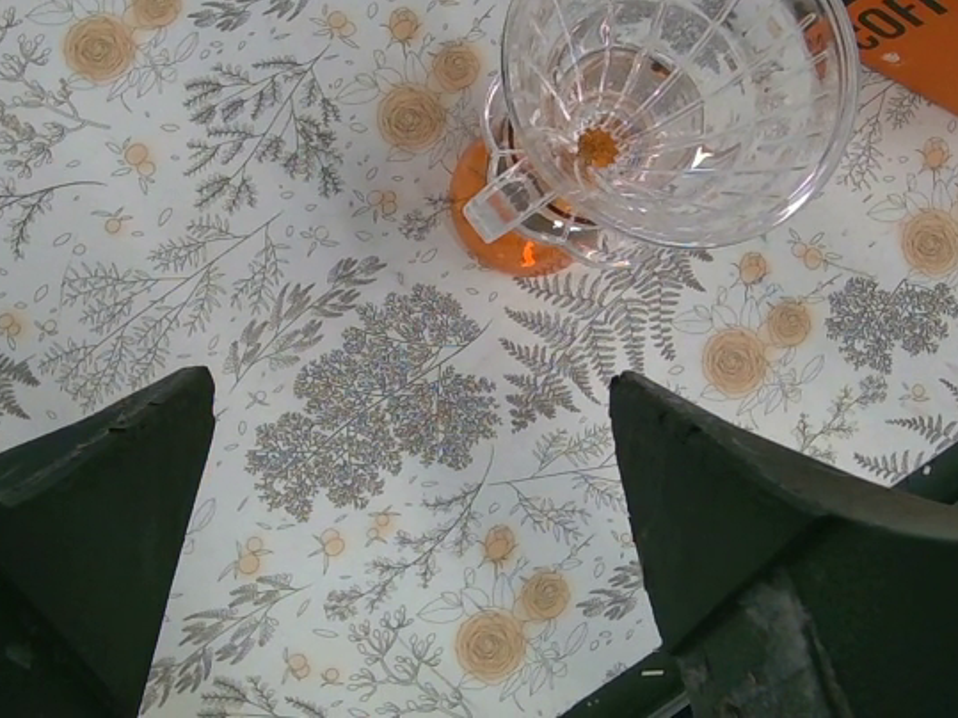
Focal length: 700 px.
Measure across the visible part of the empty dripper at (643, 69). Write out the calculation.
Actual span: about 10.5 cm
Opposite edges: (502, 61), (855, 83)
Span in pixels = sqrt((855 - 502)^2 + (83 - 61)^2) = 354 px
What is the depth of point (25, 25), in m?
0.39
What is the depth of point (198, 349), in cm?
38.7
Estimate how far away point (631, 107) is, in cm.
26.5
